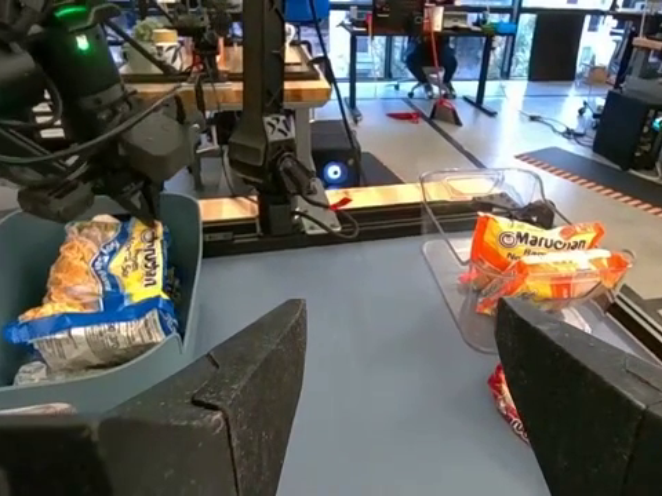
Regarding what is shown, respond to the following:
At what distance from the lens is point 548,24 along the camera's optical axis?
4.263 metres

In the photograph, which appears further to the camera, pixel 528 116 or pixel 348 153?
pixel 528 116

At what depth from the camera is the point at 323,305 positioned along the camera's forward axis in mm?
526

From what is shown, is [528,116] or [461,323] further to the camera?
[528,116]

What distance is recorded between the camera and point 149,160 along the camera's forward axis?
38.8 cm

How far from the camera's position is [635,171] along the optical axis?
3.004 m

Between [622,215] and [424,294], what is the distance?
247.0 centimetres

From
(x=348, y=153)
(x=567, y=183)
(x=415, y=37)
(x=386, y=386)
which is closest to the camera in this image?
(x=386, y=386)

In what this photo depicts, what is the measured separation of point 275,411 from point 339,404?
34.4 cm

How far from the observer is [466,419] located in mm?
386

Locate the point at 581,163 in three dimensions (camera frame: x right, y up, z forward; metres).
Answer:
(1.833, 0.621, 3.125)

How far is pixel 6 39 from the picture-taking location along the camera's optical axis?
0.332m

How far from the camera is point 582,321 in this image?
47.8 centimetres

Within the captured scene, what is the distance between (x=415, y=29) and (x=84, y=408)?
158.09 inches

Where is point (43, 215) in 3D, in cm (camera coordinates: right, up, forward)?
(-23.5, 2.7, 38.8)

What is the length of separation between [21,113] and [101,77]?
6.3 cm

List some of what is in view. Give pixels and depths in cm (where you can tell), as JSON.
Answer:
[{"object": "bin", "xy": [14, 276], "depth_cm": 45.4}, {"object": "clear tray", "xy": [462, 193]}]

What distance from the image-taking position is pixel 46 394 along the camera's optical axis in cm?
29.0
